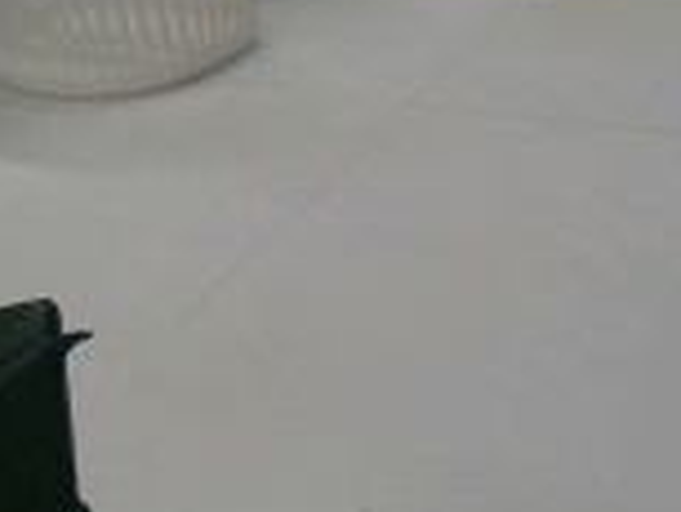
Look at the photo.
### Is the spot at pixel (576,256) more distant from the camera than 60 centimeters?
No

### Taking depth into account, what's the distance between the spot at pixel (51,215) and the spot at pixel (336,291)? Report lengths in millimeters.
110 millimeters

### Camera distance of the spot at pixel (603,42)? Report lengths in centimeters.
37.2 centimeters

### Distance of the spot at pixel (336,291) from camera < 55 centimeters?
Yes

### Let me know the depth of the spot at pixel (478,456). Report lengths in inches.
7.8 inches

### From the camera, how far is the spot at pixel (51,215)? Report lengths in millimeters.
312 millimeters

